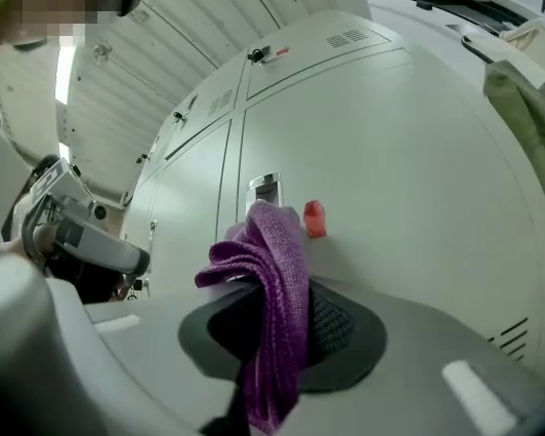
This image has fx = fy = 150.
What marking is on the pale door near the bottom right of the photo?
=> Short dark slanted slots
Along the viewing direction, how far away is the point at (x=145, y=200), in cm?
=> 39.5 cm
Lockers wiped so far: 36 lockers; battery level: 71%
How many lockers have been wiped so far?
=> So far, 36 lockers have been wiped.
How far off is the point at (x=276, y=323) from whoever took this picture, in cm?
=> 8.5 cm
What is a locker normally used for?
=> A locker is normally used for storing belongings securely.
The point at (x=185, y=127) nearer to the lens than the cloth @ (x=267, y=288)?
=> No
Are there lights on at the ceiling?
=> Yes, there are bright lights on the ceiling.
